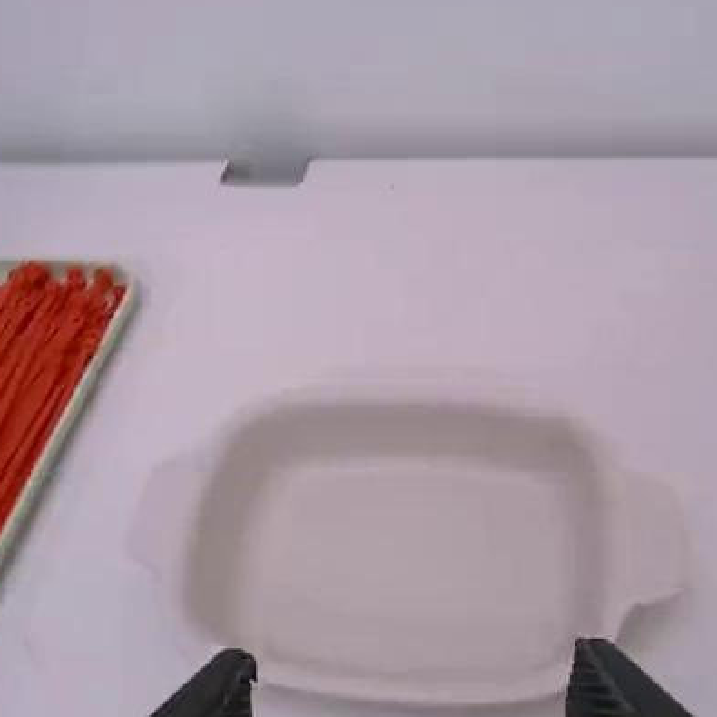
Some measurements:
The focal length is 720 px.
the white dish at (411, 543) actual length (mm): 218
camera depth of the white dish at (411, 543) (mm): 342
